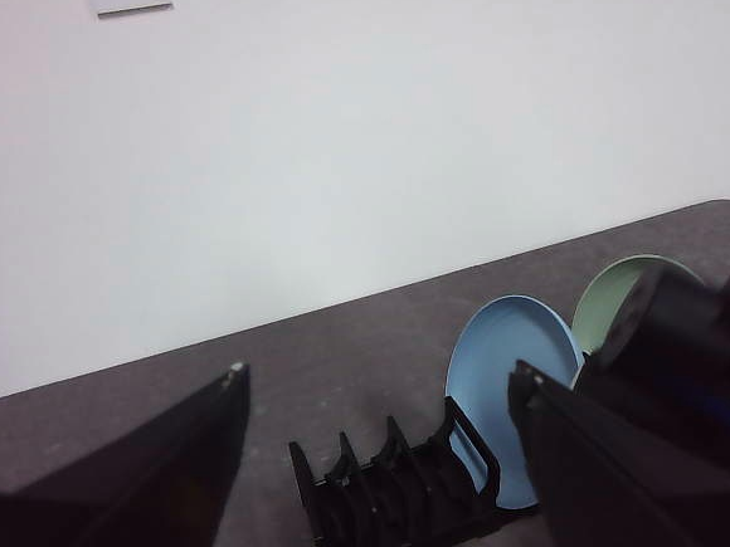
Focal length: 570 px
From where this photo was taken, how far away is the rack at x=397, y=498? 57.0 cm.
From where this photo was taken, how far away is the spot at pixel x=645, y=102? 94.2 cm.
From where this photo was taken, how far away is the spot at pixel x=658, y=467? 8.2 cm.
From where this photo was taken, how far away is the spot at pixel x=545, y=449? 11.2 cm.
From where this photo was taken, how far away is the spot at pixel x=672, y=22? 88.8 cm.
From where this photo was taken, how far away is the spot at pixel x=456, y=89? 84.2 cm.
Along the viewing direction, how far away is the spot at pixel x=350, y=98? 80.4 cm.
